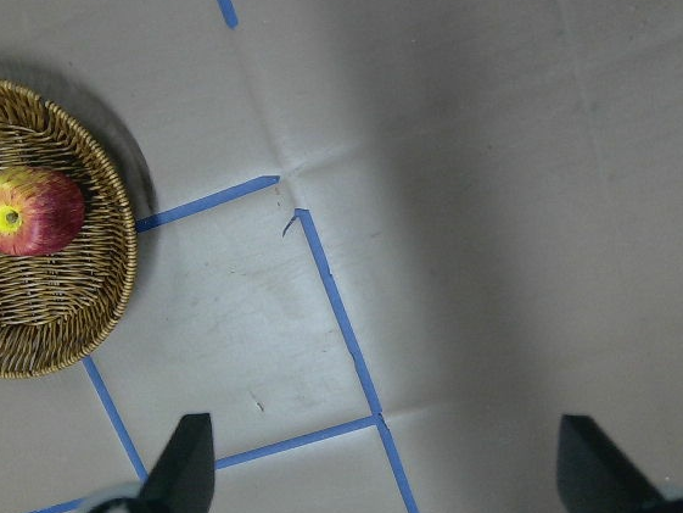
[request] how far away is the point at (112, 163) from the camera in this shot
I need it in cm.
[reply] 46.8 cm
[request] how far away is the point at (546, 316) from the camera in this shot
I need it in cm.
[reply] 48.7 cm
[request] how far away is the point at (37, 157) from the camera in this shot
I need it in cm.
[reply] 46.7 cm
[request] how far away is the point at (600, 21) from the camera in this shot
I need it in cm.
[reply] 42.4 cm
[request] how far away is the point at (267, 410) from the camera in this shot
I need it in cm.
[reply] 52.3 cm
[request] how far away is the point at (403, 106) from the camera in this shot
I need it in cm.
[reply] 44.6 cm
